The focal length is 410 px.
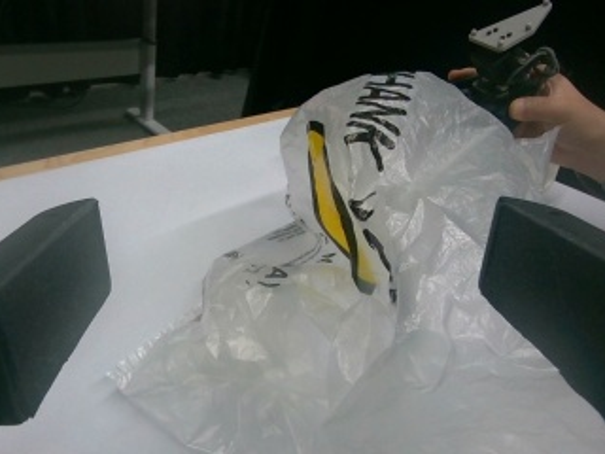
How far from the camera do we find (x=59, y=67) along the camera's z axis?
5.034 feet

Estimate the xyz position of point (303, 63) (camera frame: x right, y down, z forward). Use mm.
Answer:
(1, -610, 1535)

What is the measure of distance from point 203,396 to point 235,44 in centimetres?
283.4

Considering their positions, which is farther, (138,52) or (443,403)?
(138,52)

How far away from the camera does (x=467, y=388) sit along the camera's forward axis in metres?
0.300

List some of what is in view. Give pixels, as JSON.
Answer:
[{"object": "plastic bag", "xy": [358, 284]}]

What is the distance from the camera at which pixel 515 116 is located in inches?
16.71

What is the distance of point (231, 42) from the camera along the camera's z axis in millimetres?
2680

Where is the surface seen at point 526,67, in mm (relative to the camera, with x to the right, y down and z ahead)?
(215, -155, 414)

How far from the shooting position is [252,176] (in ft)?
1.538

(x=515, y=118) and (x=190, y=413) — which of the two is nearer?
(x=190, y=413)

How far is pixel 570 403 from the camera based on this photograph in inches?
12.35

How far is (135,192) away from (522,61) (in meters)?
0.395

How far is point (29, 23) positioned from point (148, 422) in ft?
6.977

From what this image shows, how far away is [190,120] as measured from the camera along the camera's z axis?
2053 mm

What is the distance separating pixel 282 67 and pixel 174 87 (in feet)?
3.558

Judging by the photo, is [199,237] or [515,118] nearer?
[199,237]

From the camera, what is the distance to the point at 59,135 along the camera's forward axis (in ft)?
5.523
